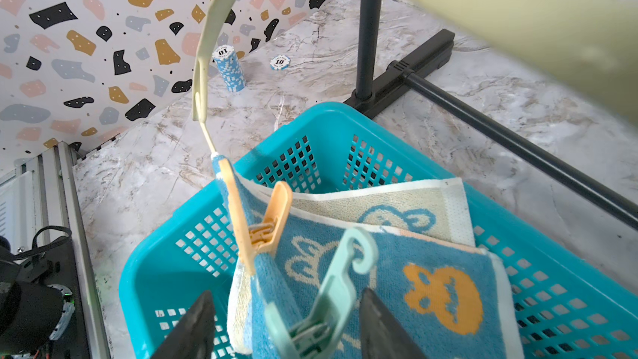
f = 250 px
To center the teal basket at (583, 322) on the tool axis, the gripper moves 7.8 in right and 3.1 in down.
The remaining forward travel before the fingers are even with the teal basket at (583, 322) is 1.8 in.
